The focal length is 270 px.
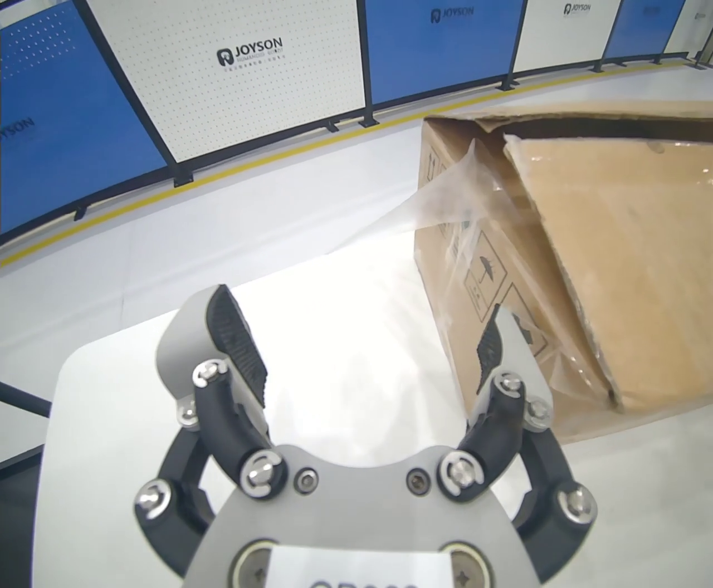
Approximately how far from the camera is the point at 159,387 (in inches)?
10.66

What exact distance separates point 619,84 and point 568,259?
428.5cm

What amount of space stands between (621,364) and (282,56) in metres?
2.292

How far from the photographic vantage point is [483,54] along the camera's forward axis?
2.217 meters

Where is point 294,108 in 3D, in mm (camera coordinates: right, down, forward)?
(-506, -1361, 1895)

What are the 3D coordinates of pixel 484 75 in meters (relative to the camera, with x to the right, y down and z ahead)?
(1.128, -2.055, 2.375)

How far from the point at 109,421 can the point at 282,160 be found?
204.4cm

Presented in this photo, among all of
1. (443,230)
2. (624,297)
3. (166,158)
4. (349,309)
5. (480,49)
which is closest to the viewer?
(624,297)

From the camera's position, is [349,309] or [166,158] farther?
[166,158]

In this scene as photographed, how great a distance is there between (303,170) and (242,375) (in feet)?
6.463

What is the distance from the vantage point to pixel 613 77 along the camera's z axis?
8.720 ft

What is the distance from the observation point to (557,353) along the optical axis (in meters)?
0.101

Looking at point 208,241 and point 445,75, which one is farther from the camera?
point 445,75

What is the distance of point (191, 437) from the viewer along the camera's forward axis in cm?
7.7

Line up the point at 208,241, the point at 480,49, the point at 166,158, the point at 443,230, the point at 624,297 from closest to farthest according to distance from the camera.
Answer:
the point at 624,297 < the point at 443,230 < the point at 208,241 < the point at 166,158 < the point at 480,49

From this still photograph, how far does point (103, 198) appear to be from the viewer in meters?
1.710

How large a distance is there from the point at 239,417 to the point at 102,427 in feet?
1.011

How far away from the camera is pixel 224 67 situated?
1543 millimetres

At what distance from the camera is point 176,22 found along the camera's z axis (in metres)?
1.297

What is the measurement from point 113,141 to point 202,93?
24.58 inches

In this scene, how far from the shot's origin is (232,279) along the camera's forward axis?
126.0 centimetres

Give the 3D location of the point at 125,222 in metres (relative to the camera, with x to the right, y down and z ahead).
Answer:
(-1.537, -0.464, 1.635)
